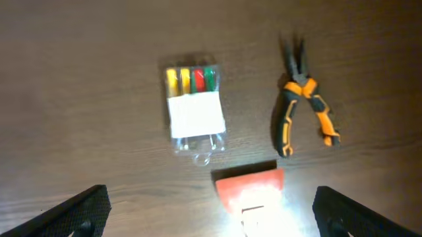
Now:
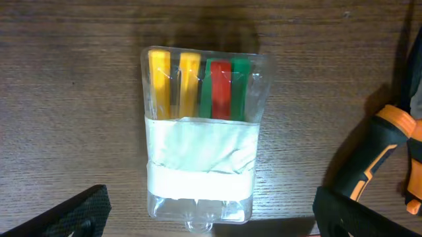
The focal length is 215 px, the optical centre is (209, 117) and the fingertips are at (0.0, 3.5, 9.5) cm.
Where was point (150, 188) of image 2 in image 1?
[172, 135]
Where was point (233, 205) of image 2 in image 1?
[215, 137]
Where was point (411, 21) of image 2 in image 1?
[282, 41]
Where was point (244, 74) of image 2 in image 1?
[209, 73]
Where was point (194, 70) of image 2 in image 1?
[187, 74]
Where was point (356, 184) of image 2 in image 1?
[283, 126]
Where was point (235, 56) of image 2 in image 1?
[204, 67]
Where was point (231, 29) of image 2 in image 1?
[201, 57]
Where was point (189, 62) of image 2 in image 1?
[184, 71]
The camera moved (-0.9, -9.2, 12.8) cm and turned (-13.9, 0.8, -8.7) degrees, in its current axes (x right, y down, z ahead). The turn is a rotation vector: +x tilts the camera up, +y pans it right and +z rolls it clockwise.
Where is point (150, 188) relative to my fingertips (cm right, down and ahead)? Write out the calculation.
Match in image 1: (172, 135)
Lens distortion: small
With the camera's turn undone = (172, 135) rotated by (13.9, -0.8, 8.7) degrees = (170, 77)
Disparity in y = 77 - 188 = -111 px
Pixels from centre = 77 - 117 = -40 px
Depth = (focal length * move down - pixels from centre * move ahead) / disparity = (215 * (-9.2) - (-40) * 12.8) / (-111) = (-1978 - (-512)) / (-111) = -1466 / (-111) = 13.2 cm
Right of the camera = (x - centre x) * depth / focal length = (150 - 209) * 13.2 / 215 = -3.6 cm
Down from the camera = (y - centre y) * depth / focal length = (188 - 117) * 13.2 / 215 = 4.4 cm
Offset = (right, down, depth) - fingertips = (-3.6, 4.4, 13.2) - (0.0, 3.5, 9.5) = (-3.6, 0.9, 3.7) cm
Between the fingers? no
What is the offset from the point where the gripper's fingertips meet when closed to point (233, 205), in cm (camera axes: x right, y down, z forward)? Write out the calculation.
Match in image 1: (215, 137)
Lens distortion: small
With the camera's turn undone = (215, 137) rotated by (13.9, -0.8, 8.7) degrees = (213, 85)
Disparity in y = 85 - 205 = -120 px
Pixels from centre = 85 - 117 = -32 px
Depth = (focal length * move down - pixels from centre * move ahead) / disparity = (215 * (-9.2) - (-32) * 12.8) / (-120) = (-1978 - (-409.6)) / (-120) = -1568.4 / (-120) = 13.1 cm
Right of the camera = (x - centre x) * depth / focal length = (233 - 209) * 13.1 / 215 = 1.5 cm
Down from the camera = (y - centre y) * depth / focal length = (205 - 117) * 13.1 / 215 = 5.4 cm
Offset = (right, down, depth) - fingertips = (1.5, 5.4, 13.1) - (0.0, 3.5, 9.5) = (1.5, 1.9, 3.6) cm
Between the fingers? no
